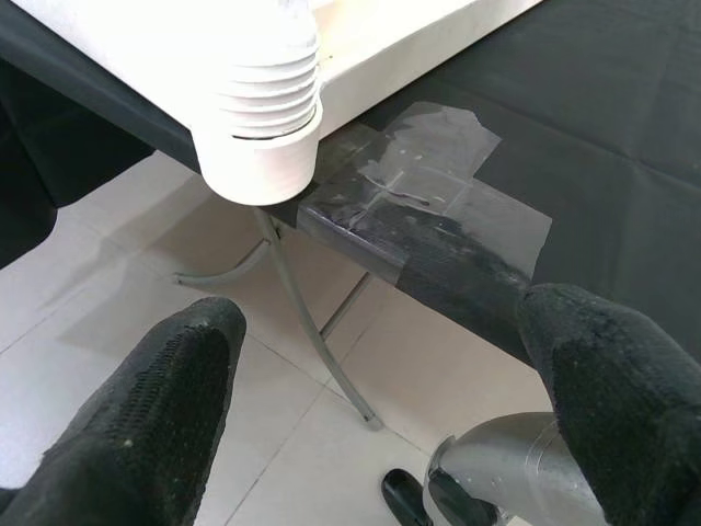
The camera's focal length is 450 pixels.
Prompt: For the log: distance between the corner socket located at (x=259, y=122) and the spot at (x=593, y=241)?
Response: approximately 18.1 cm

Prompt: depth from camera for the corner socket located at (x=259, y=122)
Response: approximately 18.1 cm

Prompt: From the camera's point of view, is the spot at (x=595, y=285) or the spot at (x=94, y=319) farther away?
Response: the spot at (x=94, y=319)

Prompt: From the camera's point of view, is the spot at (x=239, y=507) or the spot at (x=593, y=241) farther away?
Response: the spot at (x=239, y=507)

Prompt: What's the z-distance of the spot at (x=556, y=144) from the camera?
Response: approximately 28.7 cm

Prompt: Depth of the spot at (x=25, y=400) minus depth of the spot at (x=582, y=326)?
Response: approximately 69.5 cm

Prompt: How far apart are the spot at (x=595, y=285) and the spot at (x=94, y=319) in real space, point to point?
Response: approximately 90.4 cm

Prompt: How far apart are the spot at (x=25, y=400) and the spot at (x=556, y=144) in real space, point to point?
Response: approximately 91.2 cm

